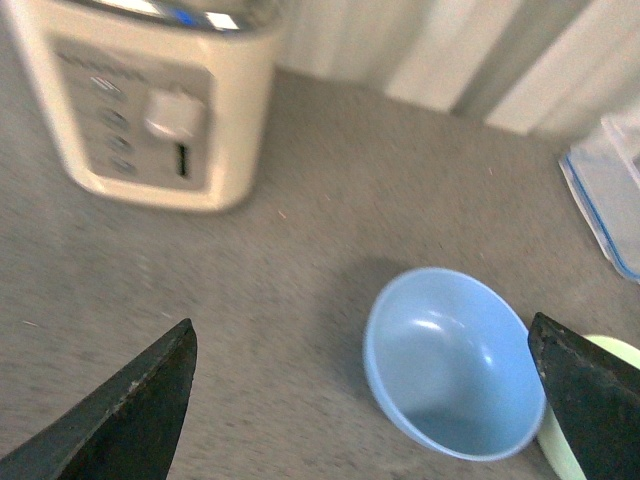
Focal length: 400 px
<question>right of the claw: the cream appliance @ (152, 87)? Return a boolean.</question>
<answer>false</answer>
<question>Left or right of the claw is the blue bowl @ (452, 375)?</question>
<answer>right</answer>
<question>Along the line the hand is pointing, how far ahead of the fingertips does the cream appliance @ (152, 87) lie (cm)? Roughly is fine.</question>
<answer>17 centimeters</answer>
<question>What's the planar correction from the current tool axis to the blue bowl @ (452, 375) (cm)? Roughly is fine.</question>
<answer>10 centimeters to the right, then 19 centimeters down</answer>
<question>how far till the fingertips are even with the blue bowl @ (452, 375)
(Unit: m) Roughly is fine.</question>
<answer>0.16 meters</answer>
